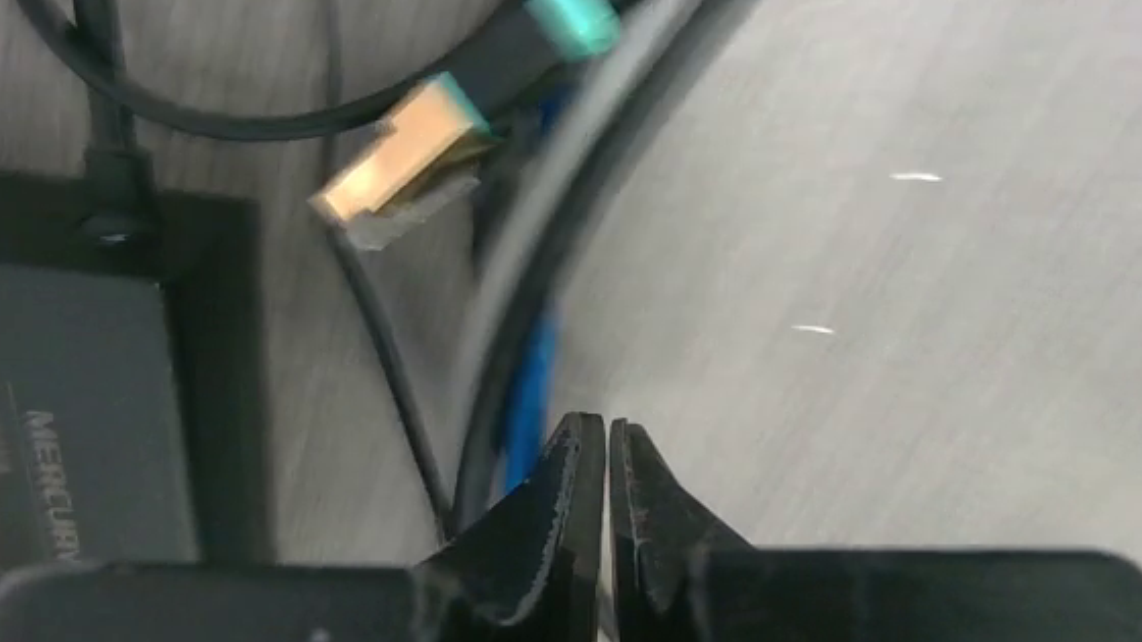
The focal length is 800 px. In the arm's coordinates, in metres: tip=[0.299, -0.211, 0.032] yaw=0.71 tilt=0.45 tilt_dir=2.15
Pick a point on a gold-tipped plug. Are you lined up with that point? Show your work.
Gold-tipped plug: pixel (400, 170)
Where the gripper would land: (598, 388)
Offset right in the image ~ -0.030 m
Offset up in the image ~ 0.053 m
Image right, in the arm's axes = (cos(yaw), sin(yaw)) = (cos(0.71), sin(0.71)) = (0.758, 0.652)
Image up, in the arm's axes = (-sin(yaw), cos(yaw)) = (-0.652, 0.758)
Move = offset right * image right + offset up * image up = -0.030 * (0.758, 0.652) + 0.053 * (-0.652, 0.758) = (-0.057, 0.021) m
Goal = tip + move = (0.299, -0.211) + (-0.057, 0.021) = (0.242, -0.190) m
Distance to move = sqrt((-0.057)**2 + 0.021**2) = 0.061 m
Lined up (within 0.02 m)? 0.061 >= 0.02, so no
